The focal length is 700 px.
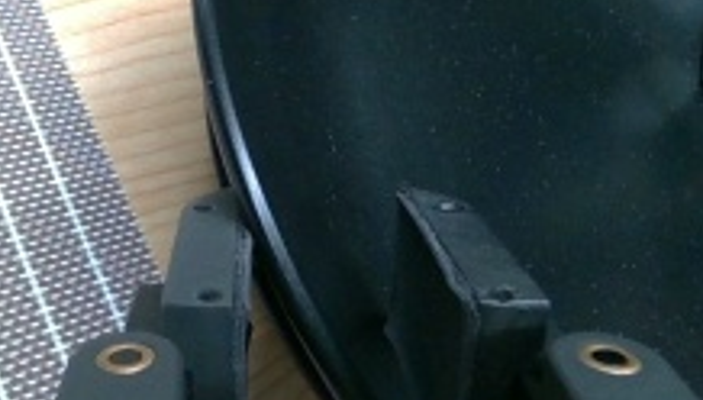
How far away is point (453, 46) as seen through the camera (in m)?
0.186

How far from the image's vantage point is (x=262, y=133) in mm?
112

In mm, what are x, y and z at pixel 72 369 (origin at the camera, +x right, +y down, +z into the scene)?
(-27, 17, 65)

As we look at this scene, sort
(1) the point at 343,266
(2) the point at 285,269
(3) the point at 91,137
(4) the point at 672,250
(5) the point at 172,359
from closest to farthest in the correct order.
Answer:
(5) the point at 172,359 → (2) the point at 285,269 → (1) the point at 343,266 → (3) the point at 91,137 → (4) the point at 672,250

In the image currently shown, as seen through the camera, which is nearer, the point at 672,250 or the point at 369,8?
the point at 369,8

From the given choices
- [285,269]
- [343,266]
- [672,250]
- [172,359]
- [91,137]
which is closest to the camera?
[172,359]

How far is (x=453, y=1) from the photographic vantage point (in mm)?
190

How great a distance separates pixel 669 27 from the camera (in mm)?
228

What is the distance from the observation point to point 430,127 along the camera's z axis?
17.1 centimetres

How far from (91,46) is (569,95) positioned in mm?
130

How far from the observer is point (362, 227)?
0.424 feet

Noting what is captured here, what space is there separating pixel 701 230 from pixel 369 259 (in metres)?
0.126

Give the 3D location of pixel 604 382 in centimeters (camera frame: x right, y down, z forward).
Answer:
(2.4, 1.8, 7.0)

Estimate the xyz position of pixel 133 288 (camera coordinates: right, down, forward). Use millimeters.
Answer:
(-45, 18, 141)

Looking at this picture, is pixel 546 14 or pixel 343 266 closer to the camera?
pixel 343 266

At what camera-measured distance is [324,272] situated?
10.3cm

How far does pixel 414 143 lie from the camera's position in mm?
166

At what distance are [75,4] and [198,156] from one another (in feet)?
0.158

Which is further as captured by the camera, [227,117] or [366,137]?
[366,137]

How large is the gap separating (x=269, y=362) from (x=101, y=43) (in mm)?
86

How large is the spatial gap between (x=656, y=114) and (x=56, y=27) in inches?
6.71

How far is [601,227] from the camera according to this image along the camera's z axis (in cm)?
19.1

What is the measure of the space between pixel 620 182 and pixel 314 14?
0.101 metres
